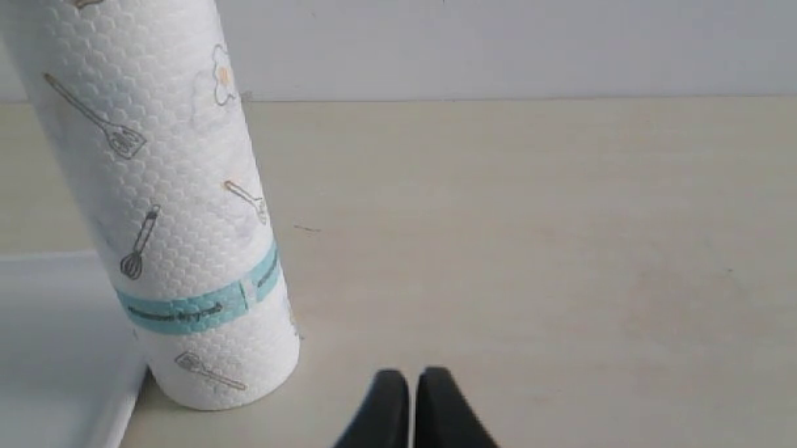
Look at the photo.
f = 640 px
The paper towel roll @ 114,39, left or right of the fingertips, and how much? Lining my fingers up with the paper towel roll @ 114,39 takes a sideways move of 10.5 cm to the left.
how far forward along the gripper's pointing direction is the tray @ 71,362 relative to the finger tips Ignoring sideways offset, the tray @ 71,362 is ahead of the fingertips along the tool axis by 23.0 cm.
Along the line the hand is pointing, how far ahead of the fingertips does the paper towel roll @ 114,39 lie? Looking down the gripper's axis, the fingertips are behind the paper towel roll @ 114,39 by 14.0 cm.
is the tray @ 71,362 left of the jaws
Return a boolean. True
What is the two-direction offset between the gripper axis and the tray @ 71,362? Aligning the claw with the tray @ 71,362 in the gripper's own frame takes 19.7 cm to the left and 12.5 cm down.
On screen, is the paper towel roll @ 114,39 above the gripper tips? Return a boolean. True.
